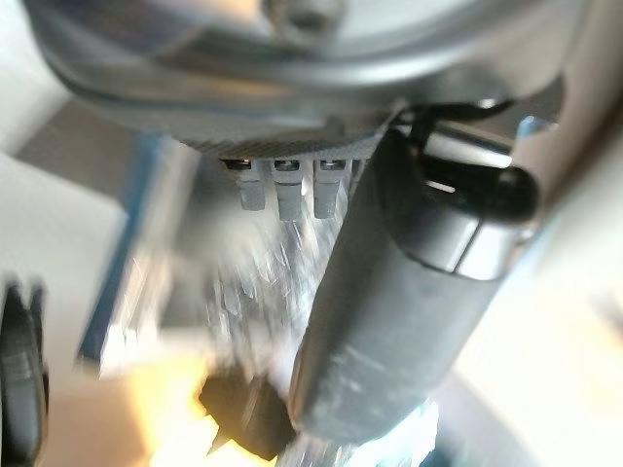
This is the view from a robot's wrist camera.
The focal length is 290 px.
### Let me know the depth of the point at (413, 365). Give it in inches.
2.6 inches from the camera.

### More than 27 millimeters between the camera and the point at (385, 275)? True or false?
true

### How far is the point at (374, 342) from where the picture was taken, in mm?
I'd say 66 millimeters.

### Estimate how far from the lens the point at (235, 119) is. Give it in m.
That's 0.061 meters.

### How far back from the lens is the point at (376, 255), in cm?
I'd estimate 5.7 centimeters.

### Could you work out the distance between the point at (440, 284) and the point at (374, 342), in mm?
It's about 22 millimeters.

